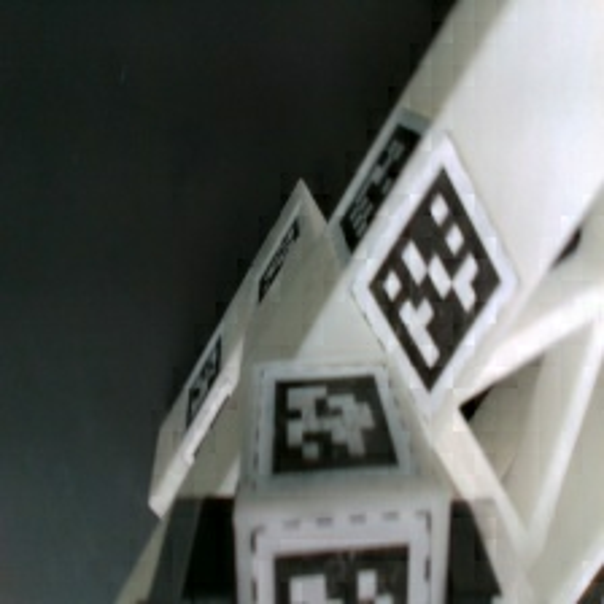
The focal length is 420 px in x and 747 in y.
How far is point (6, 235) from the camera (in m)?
0.18
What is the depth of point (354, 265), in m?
0.10
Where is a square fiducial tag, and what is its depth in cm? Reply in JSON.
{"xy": [435, 279], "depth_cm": 9.9}
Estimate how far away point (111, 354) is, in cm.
18.9
